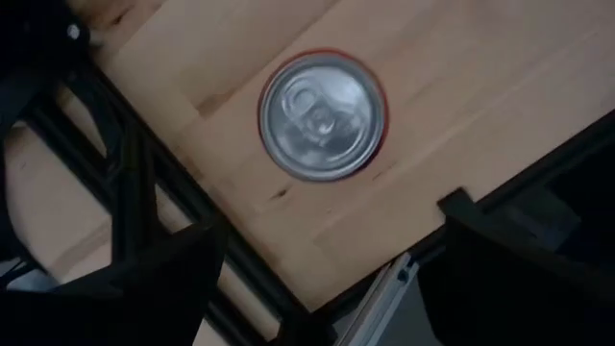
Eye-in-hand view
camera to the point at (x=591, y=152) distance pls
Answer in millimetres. Approximately 251 millimetres.
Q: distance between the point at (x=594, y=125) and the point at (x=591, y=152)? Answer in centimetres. Approximately 2.2 centimetres.
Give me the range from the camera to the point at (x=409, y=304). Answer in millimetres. Approximately 298 millimetres.
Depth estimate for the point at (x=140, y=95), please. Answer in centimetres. Approximately 27.4 centimetres.
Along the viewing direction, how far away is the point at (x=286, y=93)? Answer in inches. Approximately 5.8 inches.
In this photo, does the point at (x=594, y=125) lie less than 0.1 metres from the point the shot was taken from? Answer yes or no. No.
